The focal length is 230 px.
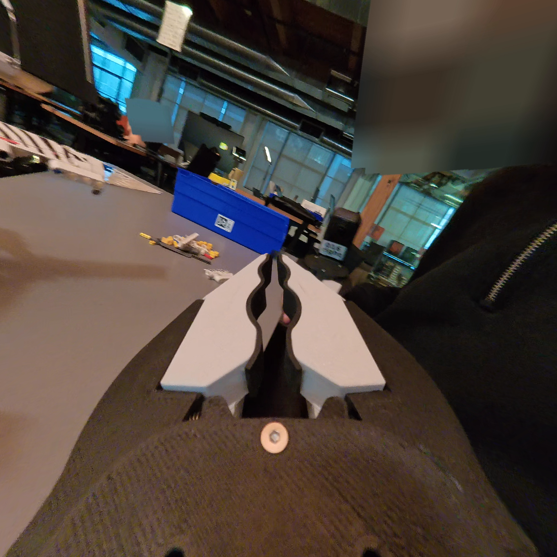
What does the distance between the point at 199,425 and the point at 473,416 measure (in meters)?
0.199

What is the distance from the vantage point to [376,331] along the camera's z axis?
8.2cm

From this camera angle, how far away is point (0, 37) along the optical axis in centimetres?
32.2

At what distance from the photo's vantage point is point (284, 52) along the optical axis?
4.140m

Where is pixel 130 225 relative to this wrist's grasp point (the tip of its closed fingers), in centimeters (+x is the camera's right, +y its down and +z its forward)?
(-23.4, -6.8, 21.5)

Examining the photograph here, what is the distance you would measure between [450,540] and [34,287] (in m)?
0.253

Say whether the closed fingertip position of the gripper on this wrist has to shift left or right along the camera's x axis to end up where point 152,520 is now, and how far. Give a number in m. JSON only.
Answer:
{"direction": "left", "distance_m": 0.021}

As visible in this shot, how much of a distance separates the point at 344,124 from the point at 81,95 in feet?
17.929

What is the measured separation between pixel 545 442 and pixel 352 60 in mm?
4868

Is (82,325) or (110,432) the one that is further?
(82,325)

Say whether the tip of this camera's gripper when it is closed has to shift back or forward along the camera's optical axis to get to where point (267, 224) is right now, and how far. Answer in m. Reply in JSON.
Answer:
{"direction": "forward", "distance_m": 0.402}

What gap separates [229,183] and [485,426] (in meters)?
4.511

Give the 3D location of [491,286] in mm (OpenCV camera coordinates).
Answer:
(183, 7, 201)

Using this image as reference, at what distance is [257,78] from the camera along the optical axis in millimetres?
4717

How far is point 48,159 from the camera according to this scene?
0.157 metres

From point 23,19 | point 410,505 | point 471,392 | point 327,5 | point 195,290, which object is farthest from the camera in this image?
point 327,5

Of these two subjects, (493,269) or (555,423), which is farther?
(493,269)

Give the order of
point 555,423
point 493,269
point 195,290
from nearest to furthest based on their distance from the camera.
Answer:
point 555,423
point 493,269
point 195,290

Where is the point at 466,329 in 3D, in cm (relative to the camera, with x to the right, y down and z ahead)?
(16.1, 4.3, 20.0)

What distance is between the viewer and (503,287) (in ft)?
0.626

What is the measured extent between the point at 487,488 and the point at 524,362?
162 mm

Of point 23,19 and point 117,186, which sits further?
point 117,186

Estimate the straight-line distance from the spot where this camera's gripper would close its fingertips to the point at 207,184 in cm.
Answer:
46.3

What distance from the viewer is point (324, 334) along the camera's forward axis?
0.264 ft

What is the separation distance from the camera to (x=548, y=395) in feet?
0.448

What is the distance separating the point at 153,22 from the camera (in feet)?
14.622

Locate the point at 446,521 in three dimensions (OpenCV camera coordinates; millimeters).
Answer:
(29, 41, 40)
